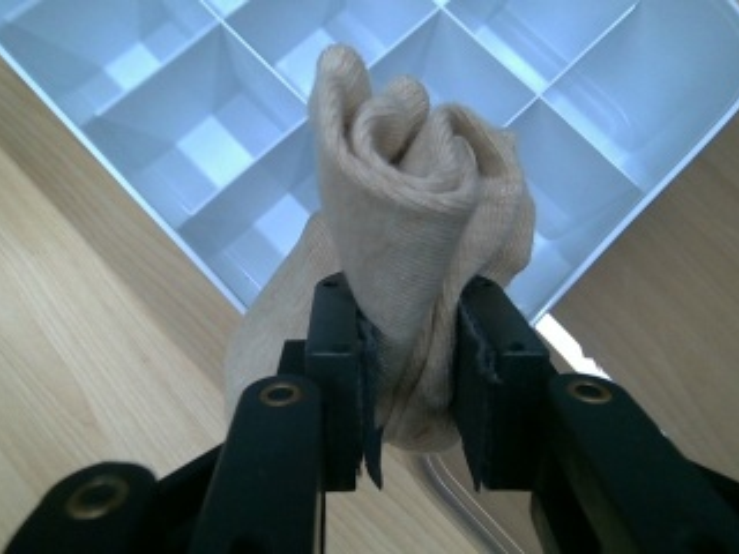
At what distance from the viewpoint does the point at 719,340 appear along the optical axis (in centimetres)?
26.7

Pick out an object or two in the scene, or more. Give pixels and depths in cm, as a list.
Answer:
- rolled beige cloth (414, 208): 7.5 cm

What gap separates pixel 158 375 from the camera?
245 millimetres

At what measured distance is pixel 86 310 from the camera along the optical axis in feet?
0.815

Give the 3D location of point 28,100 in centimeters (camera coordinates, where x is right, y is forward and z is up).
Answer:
(-18.5, 26.7, 9.6)

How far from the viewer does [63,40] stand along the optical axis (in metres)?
0.250

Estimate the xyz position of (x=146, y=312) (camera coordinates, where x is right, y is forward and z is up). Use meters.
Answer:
(-0.112, 0.250, -0.018)

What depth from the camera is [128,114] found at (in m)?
0.220

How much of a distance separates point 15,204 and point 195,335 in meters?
0.119

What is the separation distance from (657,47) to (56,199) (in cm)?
31.8

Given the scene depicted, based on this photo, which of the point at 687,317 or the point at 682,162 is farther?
the point at 687,317

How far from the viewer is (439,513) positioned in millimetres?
241

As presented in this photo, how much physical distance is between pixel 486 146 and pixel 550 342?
0.195 meters

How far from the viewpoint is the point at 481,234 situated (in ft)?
0.289

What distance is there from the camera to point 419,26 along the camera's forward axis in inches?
9.09

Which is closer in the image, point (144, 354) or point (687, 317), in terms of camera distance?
point (144, 354)

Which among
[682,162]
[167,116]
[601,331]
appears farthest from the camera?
[601,331]

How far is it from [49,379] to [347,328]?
0.745 feet
